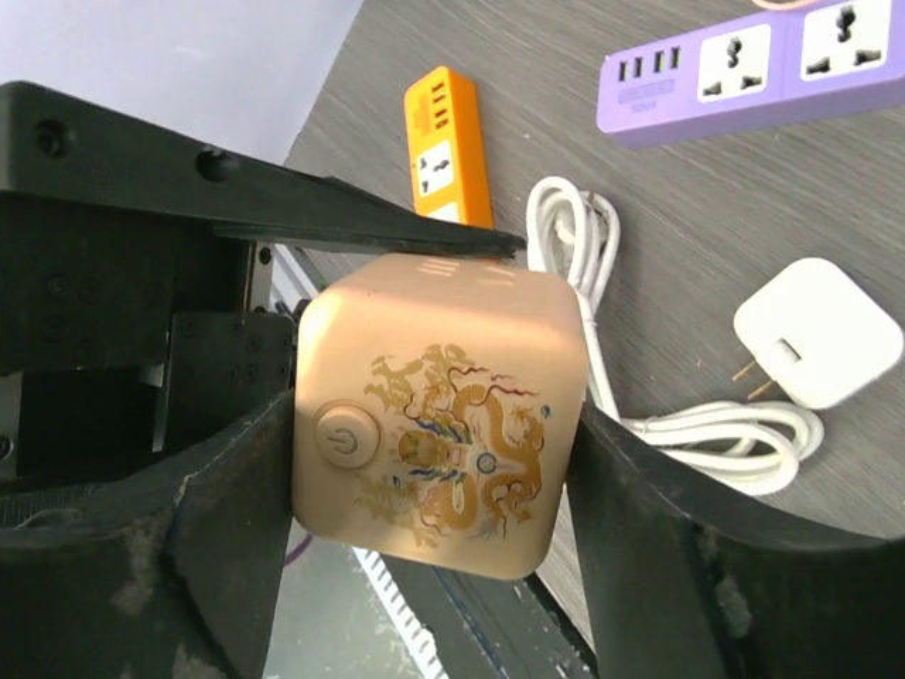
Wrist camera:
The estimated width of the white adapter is 0.064 m.
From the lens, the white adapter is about 0.290 m away.
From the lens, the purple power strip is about 0.285 m away.
